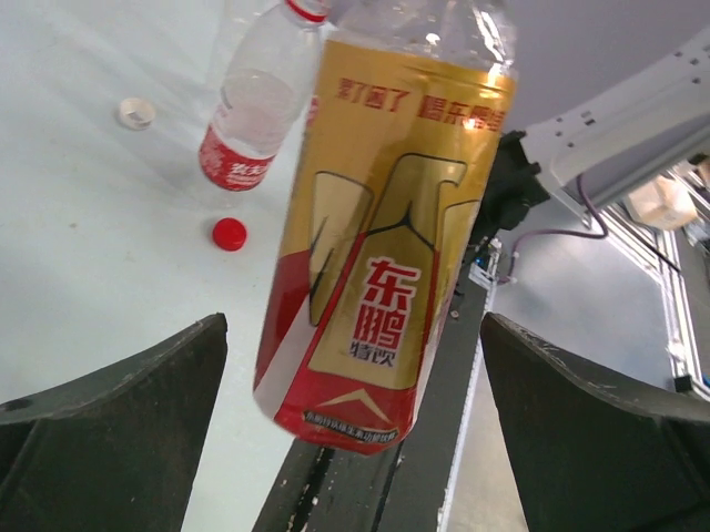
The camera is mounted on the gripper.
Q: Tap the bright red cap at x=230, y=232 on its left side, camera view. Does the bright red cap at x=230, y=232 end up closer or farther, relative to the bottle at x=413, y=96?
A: Closer
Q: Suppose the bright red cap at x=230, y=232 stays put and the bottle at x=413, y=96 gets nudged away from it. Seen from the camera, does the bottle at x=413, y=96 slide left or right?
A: Right
